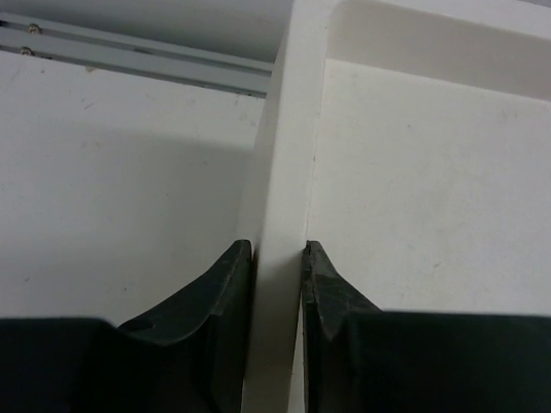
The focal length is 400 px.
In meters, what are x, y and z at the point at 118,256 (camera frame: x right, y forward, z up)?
(-0.144, 0.372, -0.046)

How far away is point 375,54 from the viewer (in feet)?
0.56

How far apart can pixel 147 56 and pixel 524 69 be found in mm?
382

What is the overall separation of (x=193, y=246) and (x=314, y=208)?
0.808ft

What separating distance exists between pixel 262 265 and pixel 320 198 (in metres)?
0.05

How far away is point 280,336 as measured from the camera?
0.12m

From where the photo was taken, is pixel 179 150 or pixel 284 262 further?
pixel 179 150

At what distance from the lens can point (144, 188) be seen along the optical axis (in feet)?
1.28

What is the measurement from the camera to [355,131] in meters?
0.17

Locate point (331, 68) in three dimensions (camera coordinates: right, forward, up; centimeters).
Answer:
(2.5, 17.5, 6.1)

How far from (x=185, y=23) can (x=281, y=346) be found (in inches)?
16.17

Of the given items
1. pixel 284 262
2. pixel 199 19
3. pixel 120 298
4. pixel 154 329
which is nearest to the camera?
pixel 154 329

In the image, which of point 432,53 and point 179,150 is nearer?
point 432,53

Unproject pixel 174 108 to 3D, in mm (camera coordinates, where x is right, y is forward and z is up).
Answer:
(-103, 416, 101)

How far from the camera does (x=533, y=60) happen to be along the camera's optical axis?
165 millimetres

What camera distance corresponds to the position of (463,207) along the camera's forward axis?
16.8cm

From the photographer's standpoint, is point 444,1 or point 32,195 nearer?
point 444,1

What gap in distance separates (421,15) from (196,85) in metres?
0.33

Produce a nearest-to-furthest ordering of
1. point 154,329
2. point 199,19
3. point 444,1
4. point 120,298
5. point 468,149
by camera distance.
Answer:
point 154,329, point 444,1, point 468,149, point 120,298, point 199,19

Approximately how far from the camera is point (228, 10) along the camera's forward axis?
0.41 metres

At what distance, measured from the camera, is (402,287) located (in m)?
0.15

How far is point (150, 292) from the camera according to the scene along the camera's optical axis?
368 millimetres

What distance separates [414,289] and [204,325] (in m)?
0.11
